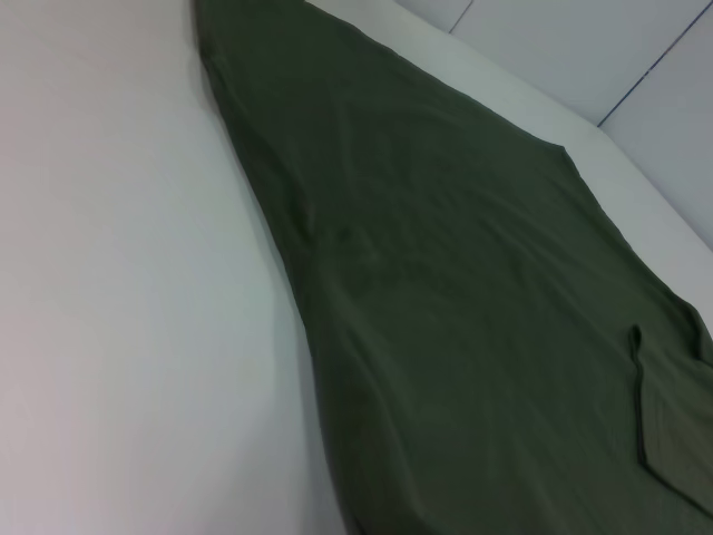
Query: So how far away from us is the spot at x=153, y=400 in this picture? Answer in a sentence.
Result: It's about 22.6 cm away.
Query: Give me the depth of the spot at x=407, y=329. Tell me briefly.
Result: 34.3 cm, roughly.
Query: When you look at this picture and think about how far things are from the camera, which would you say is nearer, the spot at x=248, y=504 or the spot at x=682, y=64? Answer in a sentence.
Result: It looks like the spot at x=248, y=504 is nearer.
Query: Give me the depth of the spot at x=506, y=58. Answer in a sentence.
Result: It's roughly 110.0 cm from the lens.
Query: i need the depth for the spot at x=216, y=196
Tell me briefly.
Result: 33.8 cm.
